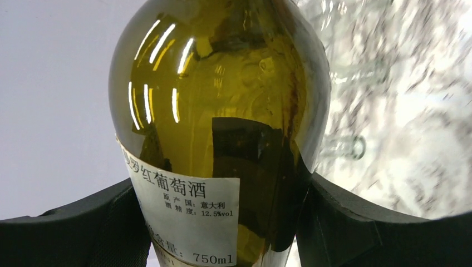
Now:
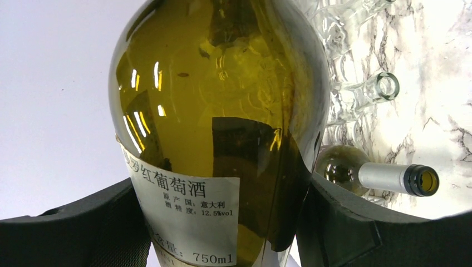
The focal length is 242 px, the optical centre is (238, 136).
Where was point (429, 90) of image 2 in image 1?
[382, 159]
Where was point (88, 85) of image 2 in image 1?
[24, 22]
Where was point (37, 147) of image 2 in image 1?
out of view
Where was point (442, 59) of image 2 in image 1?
[399, 140]
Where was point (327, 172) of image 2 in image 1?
hidden
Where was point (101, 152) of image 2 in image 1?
[16, 107]
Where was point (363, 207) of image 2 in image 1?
on the gripper
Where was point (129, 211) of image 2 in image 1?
on the gripper
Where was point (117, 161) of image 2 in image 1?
[35, 124]
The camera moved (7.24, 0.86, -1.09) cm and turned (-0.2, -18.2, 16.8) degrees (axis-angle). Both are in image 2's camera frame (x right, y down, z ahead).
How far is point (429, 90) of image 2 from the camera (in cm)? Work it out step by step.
Same point in image 1: (382, 159)
Lens distortion: small
With the camera's turn undone = (382, 159) rotated by (0.2, 18.2, -16.8) degrees = (516, 96)
Parallax in x = 516 - 429 = 87 px
Pixels from centre = 516 - 238 = 278 px
Depth = (focal length × move right - pixels from centre × move ahead) / parallax = (242 × 7.24 - 278 × (-1.09)) / 87 = (1752.08 - (-303.02)) / 87 = 2055.1 / 87 = 23.6 cm
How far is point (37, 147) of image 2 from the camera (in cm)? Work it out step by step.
Same point in image 1: out of view, so can't triangulate
Depth by eye ≈ 56.7 cm
